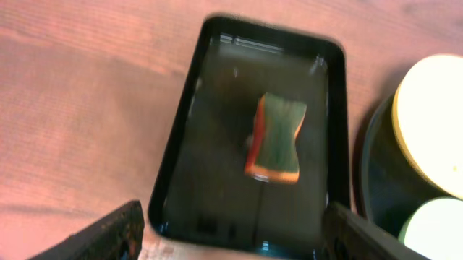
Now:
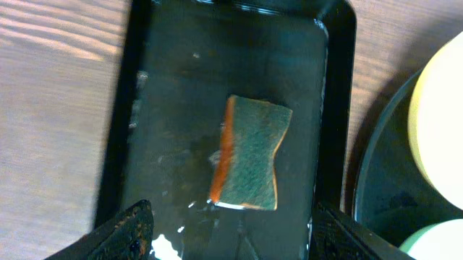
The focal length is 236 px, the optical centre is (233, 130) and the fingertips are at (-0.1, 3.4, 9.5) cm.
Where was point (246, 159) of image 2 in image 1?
[274, 137]
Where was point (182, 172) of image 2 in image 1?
[224, 151]
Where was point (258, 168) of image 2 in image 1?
[283, 145]
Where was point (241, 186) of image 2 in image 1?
[271, 157]
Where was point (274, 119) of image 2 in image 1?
[294, 109]
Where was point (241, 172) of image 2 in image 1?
[271, 147]
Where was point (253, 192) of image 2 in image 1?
[280, 162]
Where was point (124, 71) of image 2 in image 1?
[188, 78]
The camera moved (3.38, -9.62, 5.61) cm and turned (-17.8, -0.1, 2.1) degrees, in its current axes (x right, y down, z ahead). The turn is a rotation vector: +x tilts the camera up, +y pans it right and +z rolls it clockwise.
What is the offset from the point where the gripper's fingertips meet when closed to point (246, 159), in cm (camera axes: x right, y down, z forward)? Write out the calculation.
Match in image 1: (274, 137)
Lens distortion: small
Corrected for the turn = (274, 137) rotated by (17.8, 0.1, -2.1) degrees = (275, 60)
Shift in y = 60 - 159 = -99 px
Pixels from centre = 60 - 130 = -70 px
Depth = (focal length * move down - pixels from centre * move ahead) / shift = (236 * (-9.62) - (-70) * 5.61) / (-99) = (-2270.32 - (-392.7)) / (-99) = -1877.62 / (-99) = 19.0 cm
Right of the camera = (x - centre x) * depth / focal length = (246 - 233) * 19.0 / 236 = 1.0 cm
Down from the camera = (y - centre y) * depth / focal length = (159 - 130) * 19.0 / 236 = 2.3 cm
From the fingertips = (right, down, depth) - fingertips = (1.0, 2.3, 19.0) - (-0.1, 3.4, 9.5) = (1.1, -1.1, 9.5) cm
Would closing now pinch that exact spot? no
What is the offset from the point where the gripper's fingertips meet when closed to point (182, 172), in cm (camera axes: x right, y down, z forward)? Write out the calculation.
Match in image 1: (224, 151)
Lens distortion: small
Corrected for the turn = (224, 151) rotated by (17.8, 0.1, -2.1) degrees = (224, 77)
Shift in y = 77 - 172 = -95 px
Pixels from centre = 77 - 130 = -53 px
Depth = (focal length * move down - pixels from centre * move ahead) / shift = (236 * (-9.62) - (-53) * 5.61) / (-95) = (-2270.32 - (-297.33)) / (-95) = -1972.99 / (-95) = 20.8 cm
Right of the camera = (x - centre x) * depth / focal length = (182 - 233) * 20.8 / 236 = -4.5 cm
Down from the camera = (y - centre y) * depth / focal length = (172 - 130) * 20.8 / 236 = 3.7 cm
From the fingertips = (right, down, depth) - fingertips = (-4.5, 3.7, 20.8) - (-0.1, 3.4, 9.5) = (-4.4, 0.3, 11.3) cm
Would closing now pinch that exact spot? no
